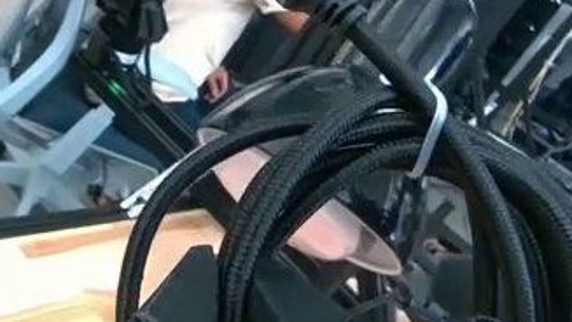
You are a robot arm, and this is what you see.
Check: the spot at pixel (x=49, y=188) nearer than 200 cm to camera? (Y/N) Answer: Y.
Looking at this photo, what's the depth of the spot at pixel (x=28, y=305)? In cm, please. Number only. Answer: 35.2
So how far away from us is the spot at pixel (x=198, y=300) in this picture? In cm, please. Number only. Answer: 8.0
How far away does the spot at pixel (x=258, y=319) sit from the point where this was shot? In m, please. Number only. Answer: 0.086
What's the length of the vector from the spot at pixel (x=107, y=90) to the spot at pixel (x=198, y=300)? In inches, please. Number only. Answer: 25.4
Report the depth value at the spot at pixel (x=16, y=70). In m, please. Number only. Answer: 1.317
